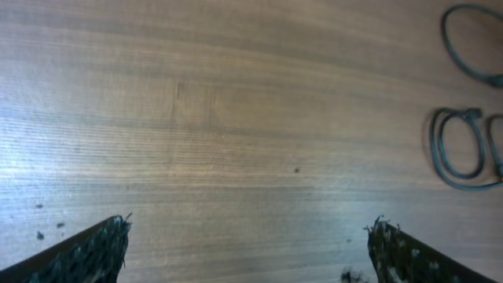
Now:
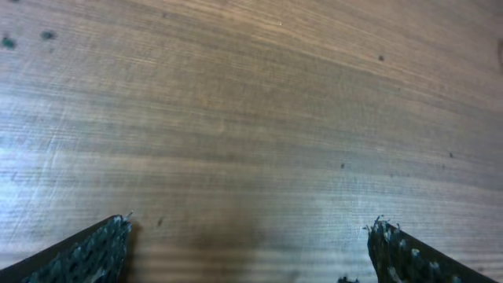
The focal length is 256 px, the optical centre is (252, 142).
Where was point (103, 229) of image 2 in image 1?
on the gripper
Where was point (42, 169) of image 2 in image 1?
out of view
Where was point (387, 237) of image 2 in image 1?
on the gripper
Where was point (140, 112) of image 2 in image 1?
hidden
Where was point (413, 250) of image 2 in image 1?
on the gripper
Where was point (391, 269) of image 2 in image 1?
on the gripper
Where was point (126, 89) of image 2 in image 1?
hidden
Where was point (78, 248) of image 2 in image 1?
on the gripper
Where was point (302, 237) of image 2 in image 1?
out of view
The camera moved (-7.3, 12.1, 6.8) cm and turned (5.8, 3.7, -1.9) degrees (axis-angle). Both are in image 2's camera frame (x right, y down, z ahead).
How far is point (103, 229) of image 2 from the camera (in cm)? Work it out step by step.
In image 1: it moves with the camera, so can't triangulate
Depth by eye ≈ 8.2 cm
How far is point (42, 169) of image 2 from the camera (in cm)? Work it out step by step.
In image 1: out of view, so can't triangulate
Depth by eye ≈ 9.7 cm
